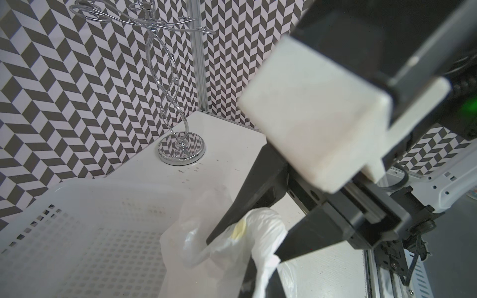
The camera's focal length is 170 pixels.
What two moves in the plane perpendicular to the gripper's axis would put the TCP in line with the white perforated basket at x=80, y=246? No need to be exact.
Left 35 cm and down 22 cm.
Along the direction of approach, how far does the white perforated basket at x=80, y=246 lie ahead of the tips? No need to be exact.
17 cm.
